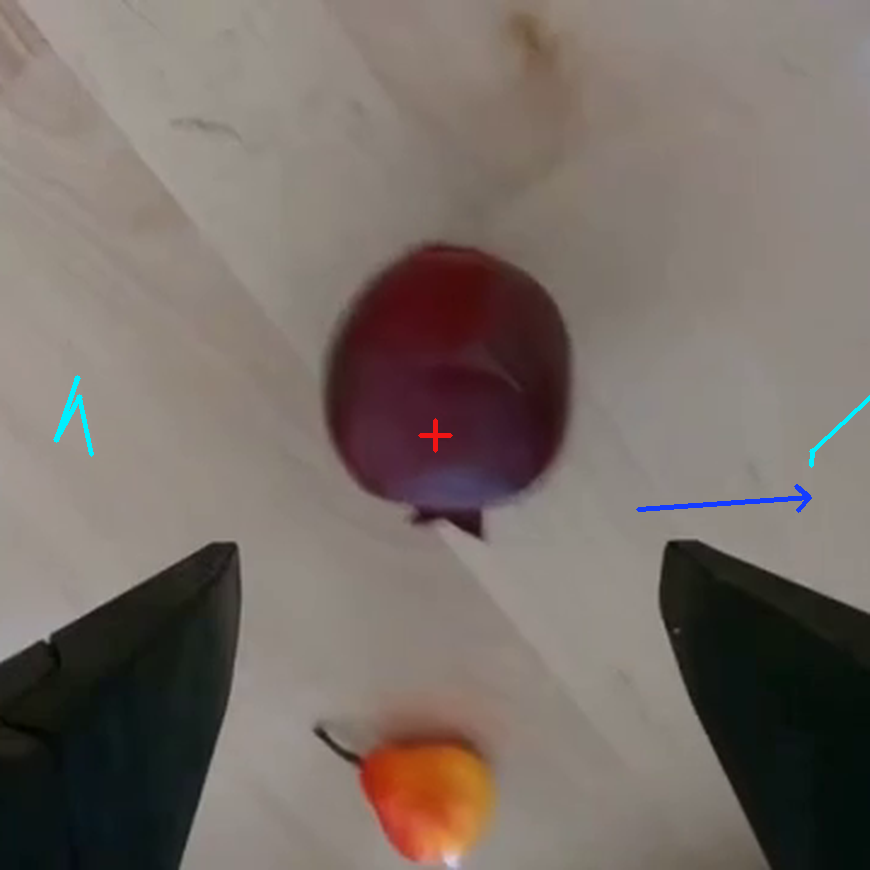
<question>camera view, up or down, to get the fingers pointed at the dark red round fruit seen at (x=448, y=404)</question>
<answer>Up</answer>
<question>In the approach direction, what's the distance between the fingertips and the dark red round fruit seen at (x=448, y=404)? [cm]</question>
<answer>About 2.5 centimeters</answer>
